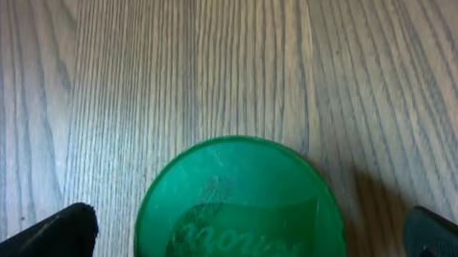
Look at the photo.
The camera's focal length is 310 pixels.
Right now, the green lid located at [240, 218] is 0.4 in from the gripper tips.
